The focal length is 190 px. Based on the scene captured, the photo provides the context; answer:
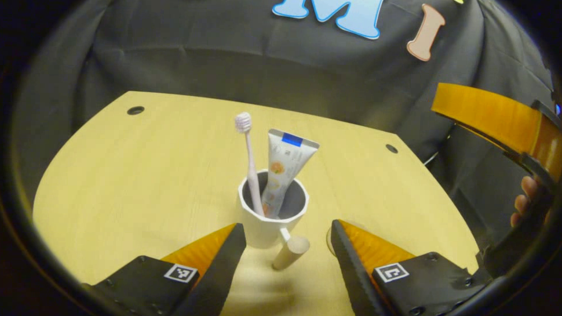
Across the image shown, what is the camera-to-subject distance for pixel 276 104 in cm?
67.1

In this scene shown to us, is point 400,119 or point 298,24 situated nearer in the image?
point 298,24

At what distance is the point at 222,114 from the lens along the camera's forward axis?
0.552m

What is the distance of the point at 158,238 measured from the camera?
0.700ft

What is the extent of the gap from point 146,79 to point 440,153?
144.2 cm

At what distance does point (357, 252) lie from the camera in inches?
3.57

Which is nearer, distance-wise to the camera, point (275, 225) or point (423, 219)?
point (275, 225)

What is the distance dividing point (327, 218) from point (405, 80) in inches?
27.23

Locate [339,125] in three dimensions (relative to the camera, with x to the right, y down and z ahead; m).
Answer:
(0.231, -0.144, 0.693)

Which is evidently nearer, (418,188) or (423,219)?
(423,219)

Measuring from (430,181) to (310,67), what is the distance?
65.5 centimetres

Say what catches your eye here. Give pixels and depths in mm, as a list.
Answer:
- toothpaste (284, 166): 205 mm

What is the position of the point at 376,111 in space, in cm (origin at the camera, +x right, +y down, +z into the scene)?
(41.0, -22.5, 69.5)

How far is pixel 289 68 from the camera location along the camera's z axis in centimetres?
57.0

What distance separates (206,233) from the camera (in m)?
0.250

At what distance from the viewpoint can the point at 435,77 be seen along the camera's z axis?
518 mm

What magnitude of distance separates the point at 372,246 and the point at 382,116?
784 millimetres

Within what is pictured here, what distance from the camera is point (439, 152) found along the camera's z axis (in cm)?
71.1
